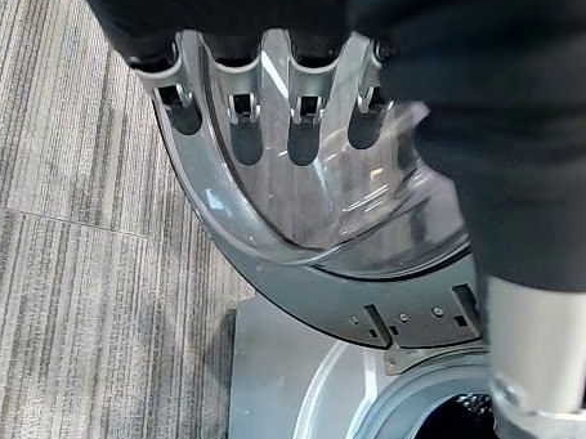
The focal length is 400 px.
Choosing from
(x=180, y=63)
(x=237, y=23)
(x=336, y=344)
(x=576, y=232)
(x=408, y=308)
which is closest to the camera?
(x=576, y=232)

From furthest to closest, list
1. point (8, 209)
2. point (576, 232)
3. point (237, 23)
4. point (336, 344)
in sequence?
point (8, 209)
point (336, 344)
point (237, 23)
point (576, 232)

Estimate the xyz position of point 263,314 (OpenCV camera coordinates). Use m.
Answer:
(-0.046, 0.148, 0.610)

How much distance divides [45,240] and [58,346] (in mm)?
162

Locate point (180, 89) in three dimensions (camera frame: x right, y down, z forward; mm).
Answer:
(-37, -42, 138)

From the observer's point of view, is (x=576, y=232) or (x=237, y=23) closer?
(x=576, y=232)

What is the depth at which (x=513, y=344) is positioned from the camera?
0.08 meters

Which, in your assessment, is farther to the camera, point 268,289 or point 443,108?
point 268,289

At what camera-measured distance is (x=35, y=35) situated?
0.71 metres

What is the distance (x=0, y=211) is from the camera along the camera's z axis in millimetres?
583

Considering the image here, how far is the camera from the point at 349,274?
0.40 metres

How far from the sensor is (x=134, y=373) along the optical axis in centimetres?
60.5

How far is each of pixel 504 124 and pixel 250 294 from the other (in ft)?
2.43

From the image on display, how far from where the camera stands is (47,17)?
732 mm

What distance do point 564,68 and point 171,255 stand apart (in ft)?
2.33

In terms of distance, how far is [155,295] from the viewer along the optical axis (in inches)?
26.31

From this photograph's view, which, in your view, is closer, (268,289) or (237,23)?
(237,23)

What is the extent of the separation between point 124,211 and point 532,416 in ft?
2.29

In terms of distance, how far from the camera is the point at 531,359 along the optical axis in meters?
0.08

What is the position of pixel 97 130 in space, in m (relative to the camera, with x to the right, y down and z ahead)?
(-0.339, -0.152, 0.715)

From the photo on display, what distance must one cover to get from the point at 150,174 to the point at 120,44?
2.237 ft

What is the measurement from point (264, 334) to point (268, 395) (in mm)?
92

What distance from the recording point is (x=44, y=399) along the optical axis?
529 millimetres
